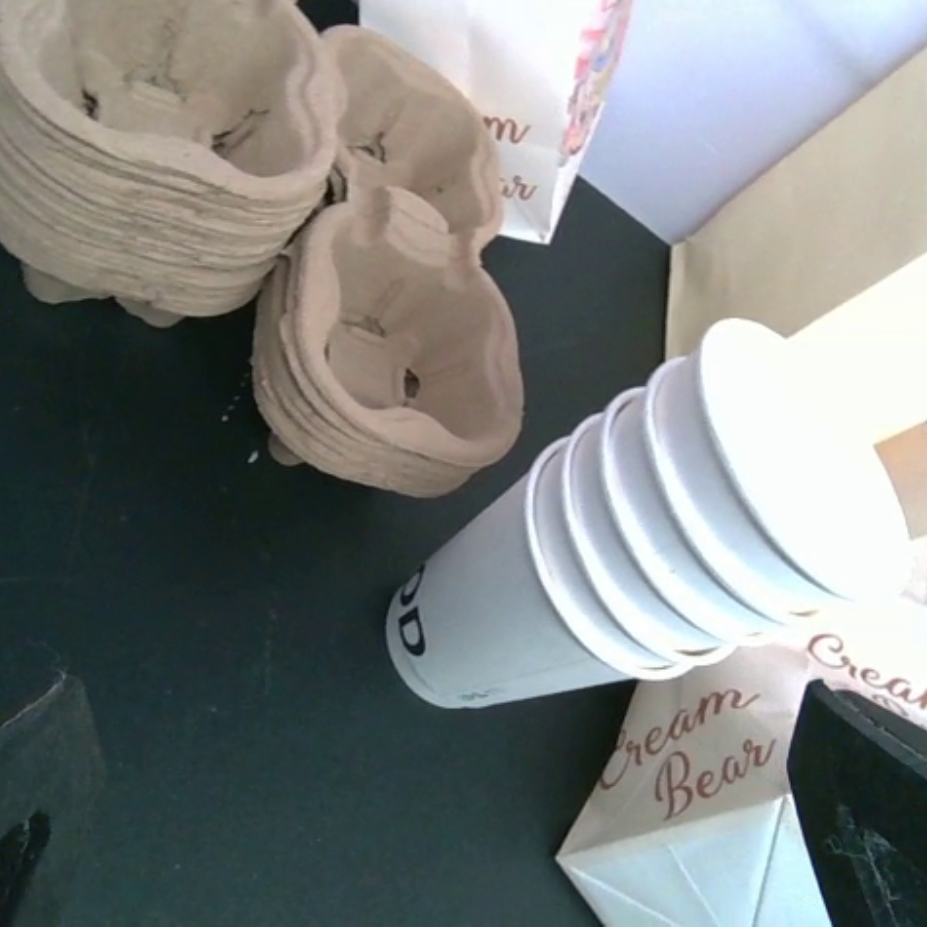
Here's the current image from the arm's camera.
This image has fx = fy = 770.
To close the sideways distance to the lidless white cup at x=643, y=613, should the arm shift left or right as seen by the wrist camera? Return JSON.
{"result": "right"}
Scanning the gripper left-to-right across the camera view, does it line up with the lidless white cup after or before crossing where it is now? Return JSON.
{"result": "after"}
